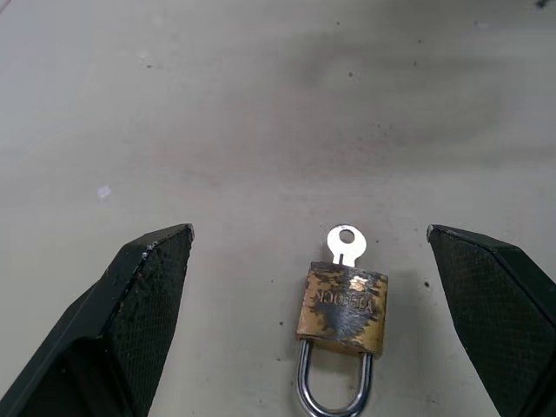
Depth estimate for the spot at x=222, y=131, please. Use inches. approximately 5.9 inches
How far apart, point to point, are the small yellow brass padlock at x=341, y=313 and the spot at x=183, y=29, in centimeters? approximately 16.9 centimeters
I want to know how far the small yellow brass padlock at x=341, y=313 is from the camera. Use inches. approximately 3.7 inches
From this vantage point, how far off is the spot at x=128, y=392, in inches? approximately 2.5 inches
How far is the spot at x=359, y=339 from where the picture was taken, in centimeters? approximately 9.2 centimeters
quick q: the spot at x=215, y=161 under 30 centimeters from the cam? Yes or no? yes
